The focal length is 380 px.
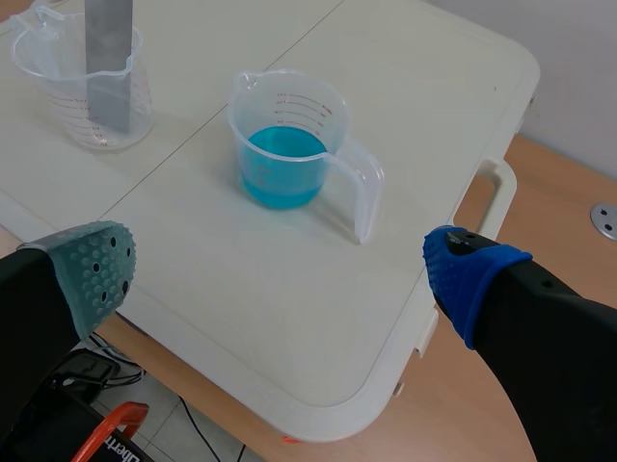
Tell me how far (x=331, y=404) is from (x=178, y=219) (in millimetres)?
194

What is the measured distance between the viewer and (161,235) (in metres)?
0.32

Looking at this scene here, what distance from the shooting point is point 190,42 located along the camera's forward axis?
1.413 ft

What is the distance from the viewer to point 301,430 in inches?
10.22

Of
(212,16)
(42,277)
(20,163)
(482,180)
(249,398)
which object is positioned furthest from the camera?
(212,16)

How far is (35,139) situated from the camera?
34.4cm

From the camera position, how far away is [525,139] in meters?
0.69

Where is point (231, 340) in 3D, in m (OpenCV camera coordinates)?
(-0.062, 0.084, 0.284)

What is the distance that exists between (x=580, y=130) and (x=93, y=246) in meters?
0.80

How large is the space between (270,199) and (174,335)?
133mm

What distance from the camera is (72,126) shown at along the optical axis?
322 mm

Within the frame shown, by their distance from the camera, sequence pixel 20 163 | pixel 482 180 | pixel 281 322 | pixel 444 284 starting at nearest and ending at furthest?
1. pixel 444 284
2. pixel 281 322
3. pixel 20 163
4. pixel 482 180

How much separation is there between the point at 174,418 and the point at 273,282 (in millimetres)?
533

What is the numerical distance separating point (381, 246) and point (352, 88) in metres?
0.20

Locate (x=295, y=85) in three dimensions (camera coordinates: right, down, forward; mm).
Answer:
(-16, -121, 317)

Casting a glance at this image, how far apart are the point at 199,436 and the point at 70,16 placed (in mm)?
667

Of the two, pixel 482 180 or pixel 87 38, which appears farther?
pixel 482 180

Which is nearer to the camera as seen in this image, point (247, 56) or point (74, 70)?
point (74, 70)

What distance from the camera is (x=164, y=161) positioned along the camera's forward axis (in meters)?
0.35

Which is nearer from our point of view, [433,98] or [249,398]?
[249,398]

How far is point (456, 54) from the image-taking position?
478mm

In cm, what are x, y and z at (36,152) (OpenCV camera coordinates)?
(-25.3, -6.9, 33.8)

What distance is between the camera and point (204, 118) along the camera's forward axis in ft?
1.25
